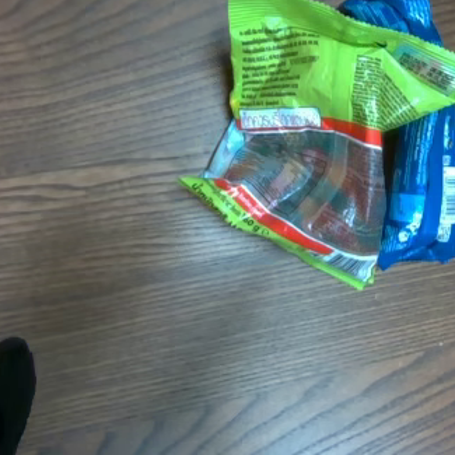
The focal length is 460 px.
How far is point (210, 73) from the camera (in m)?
0.294
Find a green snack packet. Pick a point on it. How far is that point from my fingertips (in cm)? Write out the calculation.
Where the fingertips would meet: pixel (262, 365), depth ≈ 9.5 cm
Green snack packet: pixel (338, 77), depth ≈ 24.7 cm
Forward = object depth - fingertip depth = 24.7 - 9.5 = 15.2 cm
Right of the fingertips ≈ 4.0 cm
Down from the fingertips ≈ -10.3 cm
Total distance = √(forward² + right² + down²) = √(15.2² + 4.0² + (-10.3)²) = 18.8 cm
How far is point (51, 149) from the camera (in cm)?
27.5
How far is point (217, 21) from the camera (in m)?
0.296
